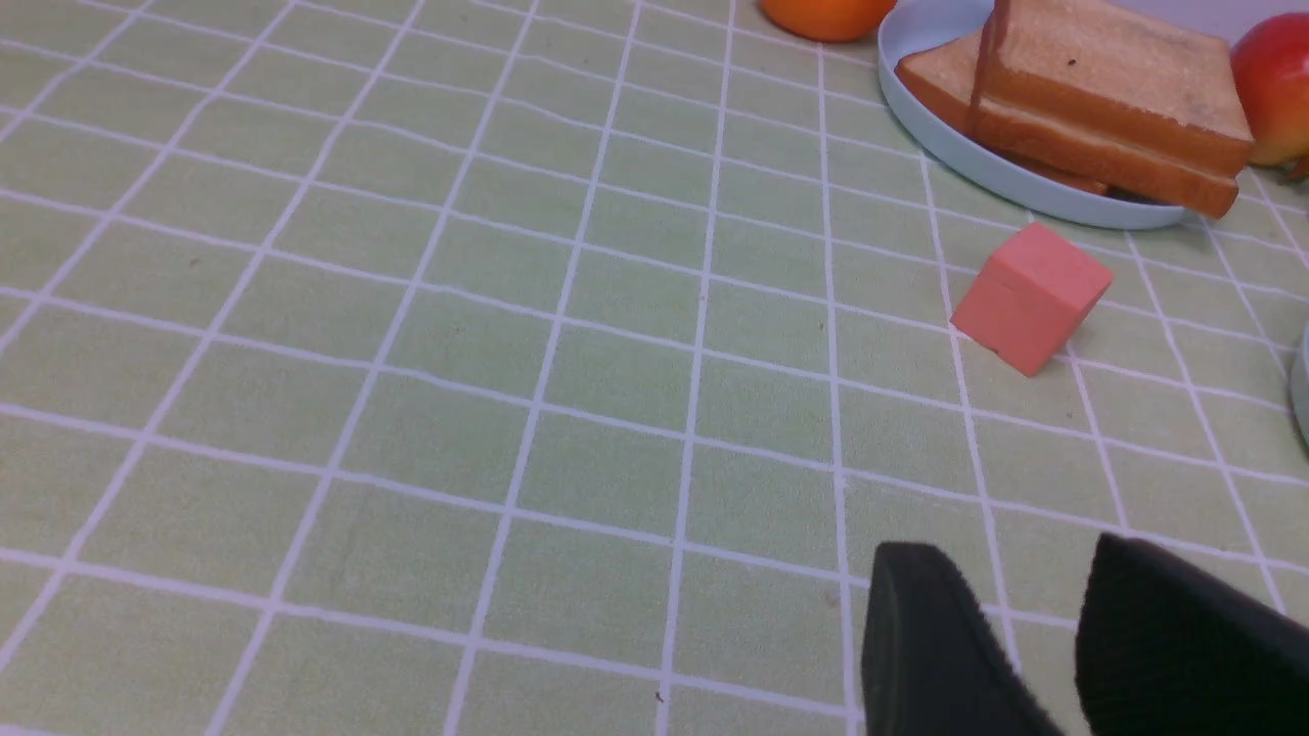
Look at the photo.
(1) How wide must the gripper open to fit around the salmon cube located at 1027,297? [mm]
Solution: Somewhere near 37 millimetres.
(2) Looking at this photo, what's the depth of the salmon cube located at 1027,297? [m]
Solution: Its depth is about 0.310 metres.
